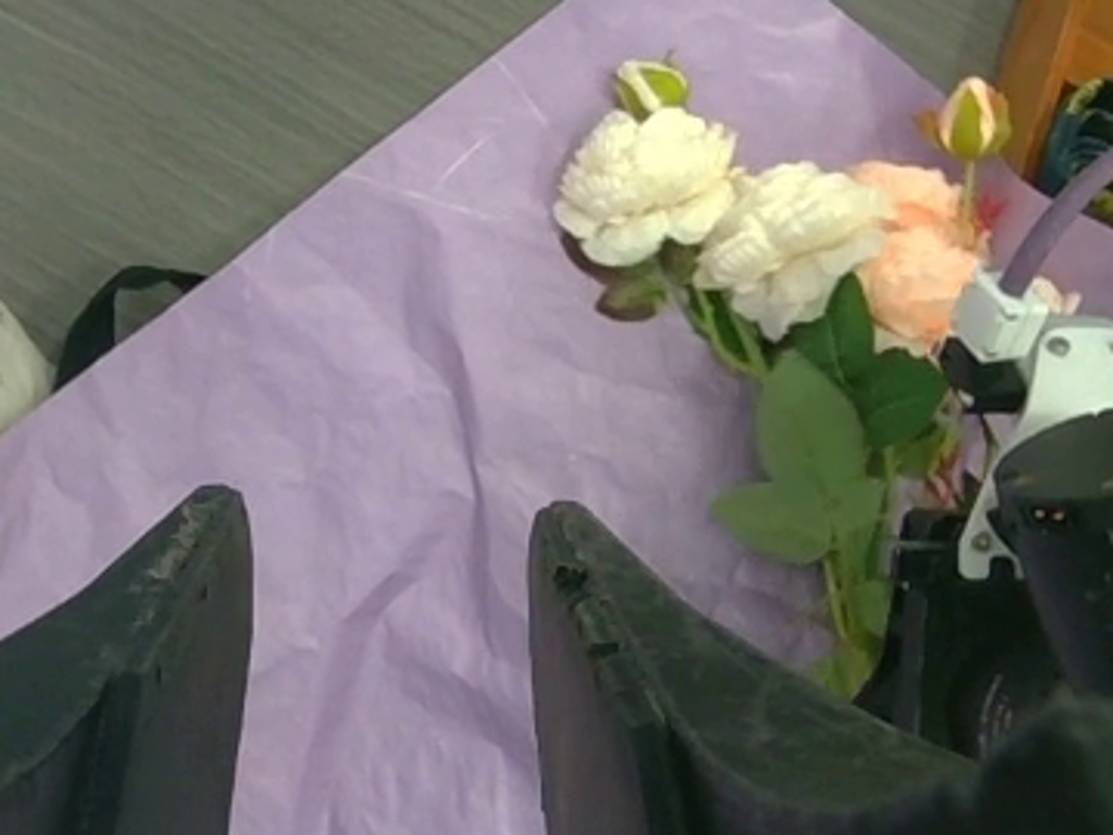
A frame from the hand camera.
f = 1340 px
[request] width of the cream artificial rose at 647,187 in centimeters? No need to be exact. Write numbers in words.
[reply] six centimetres
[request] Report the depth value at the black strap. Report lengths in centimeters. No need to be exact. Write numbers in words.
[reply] forty-three centimetres
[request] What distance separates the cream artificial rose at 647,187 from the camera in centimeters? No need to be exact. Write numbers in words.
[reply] forty-nine centimetres
